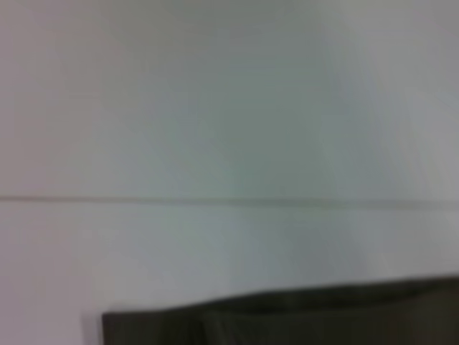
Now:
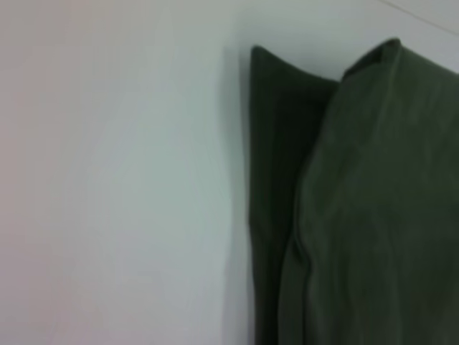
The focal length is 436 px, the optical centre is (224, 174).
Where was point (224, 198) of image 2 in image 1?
out of view
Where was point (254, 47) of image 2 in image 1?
[103, 313]
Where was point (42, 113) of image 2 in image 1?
out of view
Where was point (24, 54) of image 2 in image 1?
out of view
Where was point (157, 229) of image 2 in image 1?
out of view
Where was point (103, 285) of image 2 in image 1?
out of view
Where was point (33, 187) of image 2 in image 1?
out of view
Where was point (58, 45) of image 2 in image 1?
out of view
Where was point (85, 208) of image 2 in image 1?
out of view
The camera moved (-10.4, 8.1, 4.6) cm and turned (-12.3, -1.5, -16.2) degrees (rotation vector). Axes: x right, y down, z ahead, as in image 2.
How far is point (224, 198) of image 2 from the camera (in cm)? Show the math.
Same point in image 1: out of view, so can't triangulate
Estimated depth ≈ 22.0 cm
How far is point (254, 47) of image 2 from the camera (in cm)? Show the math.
Same point in image 1: (103, 313)
Lens distortion: small
Without the rotation = (103, 313) rotated by (12.3, 1.5, 16.2) degrees = (99, 180)
Shift in x = 99 - 254 = -155 px
Pixels from centre = 99 - 224 = -125 px
Depth = (focal length × move right - pixels from centre × move ahead) / shift = (436 × (-10.4) - (-125) × 4.6) / (-155) = (-4534.4 - (-575)) / (-155) = -3959.4 / (-155) = 25.5 cm
